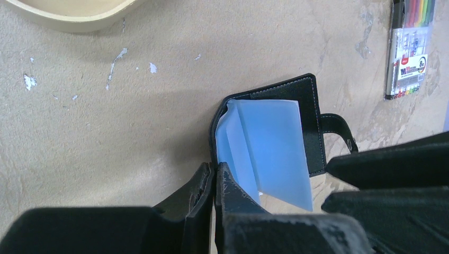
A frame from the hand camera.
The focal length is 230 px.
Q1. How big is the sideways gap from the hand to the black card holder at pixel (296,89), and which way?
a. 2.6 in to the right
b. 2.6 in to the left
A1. a.

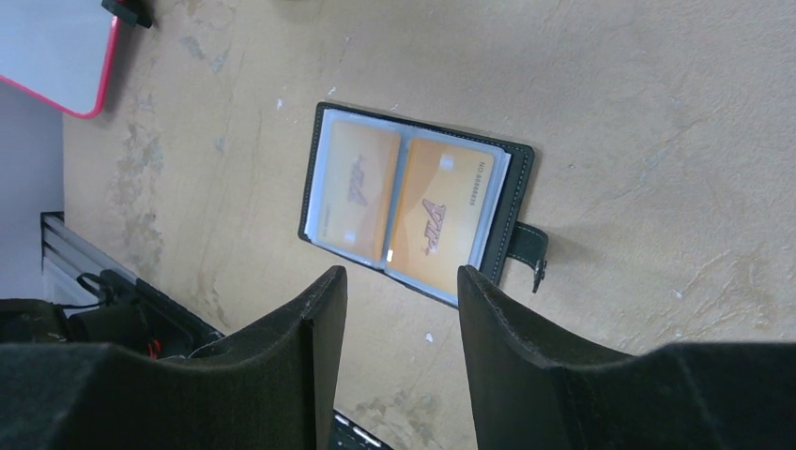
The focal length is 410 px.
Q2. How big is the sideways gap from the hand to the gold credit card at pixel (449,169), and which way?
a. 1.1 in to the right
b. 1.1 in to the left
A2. a.

